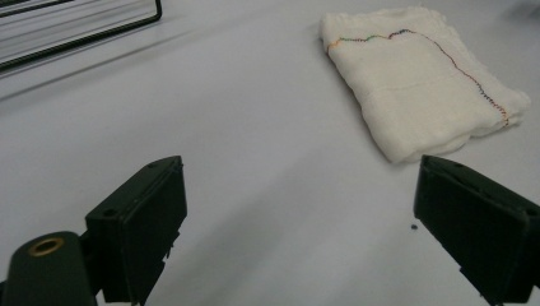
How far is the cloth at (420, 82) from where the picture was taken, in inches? 8.1 in
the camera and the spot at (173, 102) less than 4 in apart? No
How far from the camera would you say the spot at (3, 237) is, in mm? 127 mm
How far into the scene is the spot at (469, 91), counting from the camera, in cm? 21.0 cm
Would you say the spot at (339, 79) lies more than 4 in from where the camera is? Yes
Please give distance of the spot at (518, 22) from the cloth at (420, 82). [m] 0.234 m
